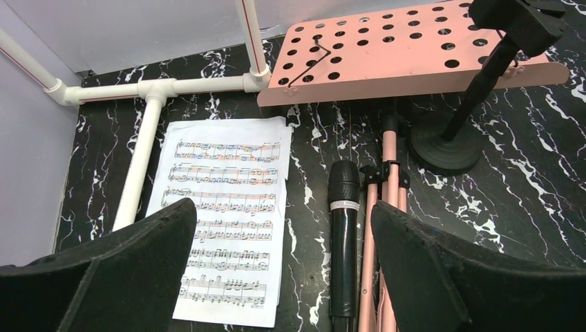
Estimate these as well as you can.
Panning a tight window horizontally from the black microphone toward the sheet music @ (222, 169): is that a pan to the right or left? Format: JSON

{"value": "left"}

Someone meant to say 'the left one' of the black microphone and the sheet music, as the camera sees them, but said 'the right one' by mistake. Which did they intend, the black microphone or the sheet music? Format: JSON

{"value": "the sheet music"}

